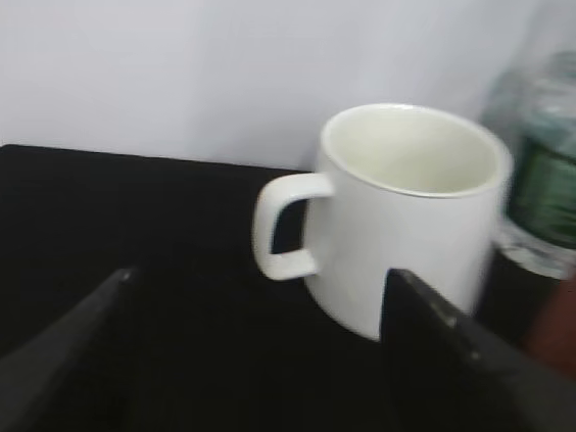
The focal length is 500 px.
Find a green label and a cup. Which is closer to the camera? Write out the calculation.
Green label: at (542, 196), depth ≈ 25.5 cm
Cup: at (404, 192), depth ≈ 19.2 cm
Compare the depths: 19.2 < 25.5
Closer: cup
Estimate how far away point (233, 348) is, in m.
0.222
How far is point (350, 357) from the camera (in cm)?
21.5
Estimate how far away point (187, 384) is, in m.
0.208
